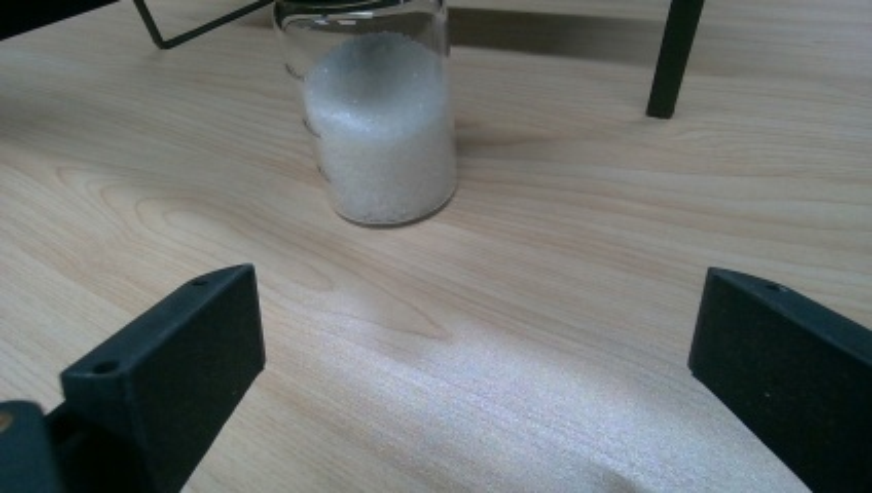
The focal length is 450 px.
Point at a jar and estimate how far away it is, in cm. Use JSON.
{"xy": [381, 124], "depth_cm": 19.7}
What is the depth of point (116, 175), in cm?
29.9
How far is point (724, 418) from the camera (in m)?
0.151
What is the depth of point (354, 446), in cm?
15.5
